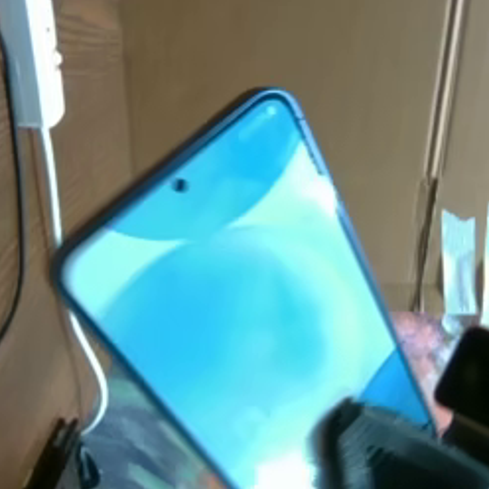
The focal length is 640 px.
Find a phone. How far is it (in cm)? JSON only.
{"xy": [215, 277], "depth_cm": 16.5}
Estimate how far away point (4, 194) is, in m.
0.487
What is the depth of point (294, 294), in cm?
18.1
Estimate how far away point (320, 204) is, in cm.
17.7
